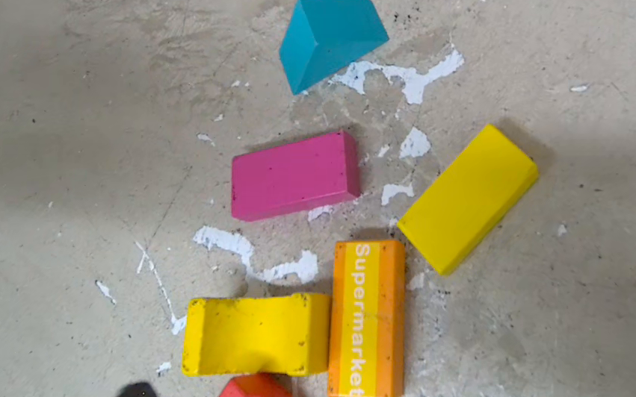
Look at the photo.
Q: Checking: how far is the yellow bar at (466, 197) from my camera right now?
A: Around 20.4 cm.
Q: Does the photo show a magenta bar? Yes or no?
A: Yes.
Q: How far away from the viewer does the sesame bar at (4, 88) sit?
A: I can't spot any sesame bar.
